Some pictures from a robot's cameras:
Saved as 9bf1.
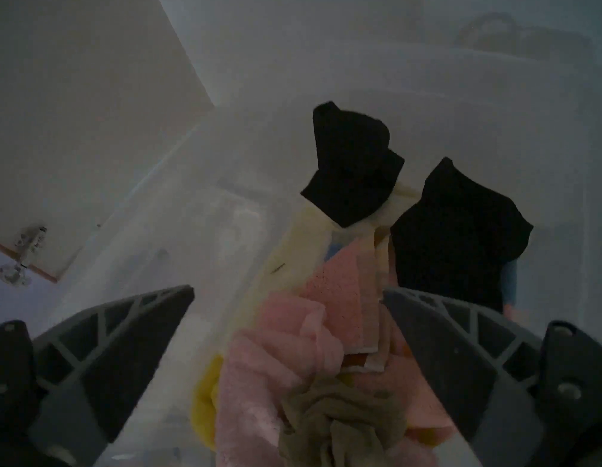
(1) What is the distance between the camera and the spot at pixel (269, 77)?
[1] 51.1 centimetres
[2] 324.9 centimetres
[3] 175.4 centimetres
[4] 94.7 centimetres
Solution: 1
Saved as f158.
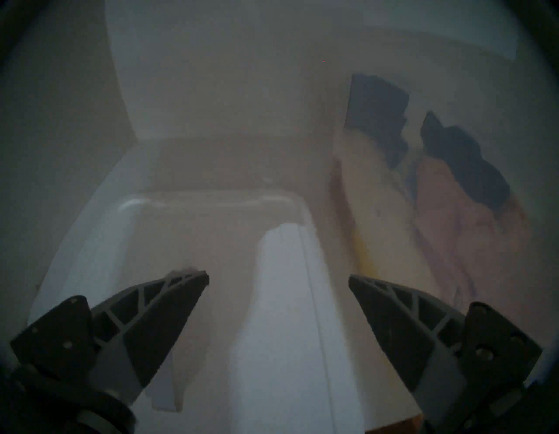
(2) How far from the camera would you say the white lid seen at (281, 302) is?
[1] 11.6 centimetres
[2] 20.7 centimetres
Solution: 2
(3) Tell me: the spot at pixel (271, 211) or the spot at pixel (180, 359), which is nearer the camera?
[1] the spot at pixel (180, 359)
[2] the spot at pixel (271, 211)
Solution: 1
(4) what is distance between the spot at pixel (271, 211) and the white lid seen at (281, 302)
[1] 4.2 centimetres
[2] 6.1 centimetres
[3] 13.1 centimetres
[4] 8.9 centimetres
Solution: 3
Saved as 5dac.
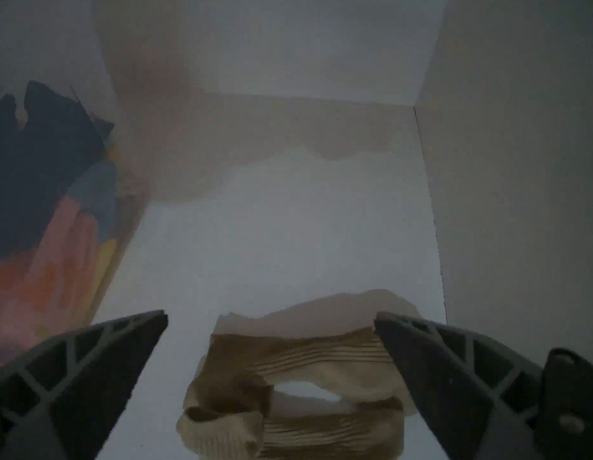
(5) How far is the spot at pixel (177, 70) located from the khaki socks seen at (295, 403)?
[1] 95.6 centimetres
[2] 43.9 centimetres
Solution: 2
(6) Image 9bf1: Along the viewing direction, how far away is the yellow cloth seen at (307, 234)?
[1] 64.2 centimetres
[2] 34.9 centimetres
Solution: 2
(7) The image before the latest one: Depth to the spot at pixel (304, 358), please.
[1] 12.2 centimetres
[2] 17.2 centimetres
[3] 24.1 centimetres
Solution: 2
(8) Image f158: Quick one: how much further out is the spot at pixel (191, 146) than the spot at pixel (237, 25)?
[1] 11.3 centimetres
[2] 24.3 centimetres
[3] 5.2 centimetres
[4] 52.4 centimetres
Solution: 1
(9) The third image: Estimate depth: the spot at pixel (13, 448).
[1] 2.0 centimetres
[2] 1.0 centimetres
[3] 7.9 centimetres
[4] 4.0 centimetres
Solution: 4
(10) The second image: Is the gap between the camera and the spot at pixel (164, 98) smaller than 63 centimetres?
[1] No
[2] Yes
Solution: 2
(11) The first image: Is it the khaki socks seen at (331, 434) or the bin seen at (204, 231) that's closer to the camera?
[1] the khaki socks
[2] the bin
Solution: 1
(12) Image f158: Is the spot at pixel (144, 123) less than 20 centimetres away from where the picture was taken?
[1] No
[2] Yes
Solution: 1
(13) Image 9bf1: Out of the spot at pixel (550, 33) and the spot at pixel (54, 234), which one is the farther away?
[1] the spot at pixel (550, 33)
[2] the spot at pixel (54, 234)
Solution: 2
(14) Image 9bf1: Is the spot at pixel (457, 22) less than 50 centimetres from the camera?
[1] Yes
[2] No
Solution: 1
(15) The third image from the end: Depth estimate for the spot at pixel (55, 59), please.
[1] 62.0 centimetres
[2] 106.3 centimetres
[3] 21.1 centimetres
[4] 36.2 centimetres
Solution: 4
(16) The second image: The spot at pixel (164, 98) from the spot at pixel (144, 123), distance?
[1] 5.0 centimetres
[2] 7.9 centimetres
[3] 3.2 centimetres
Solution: 2
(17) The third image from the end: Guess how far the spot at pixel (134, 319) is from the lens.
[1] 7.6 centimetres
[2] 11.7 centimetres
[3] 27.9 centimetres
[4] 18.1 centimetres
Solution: 1
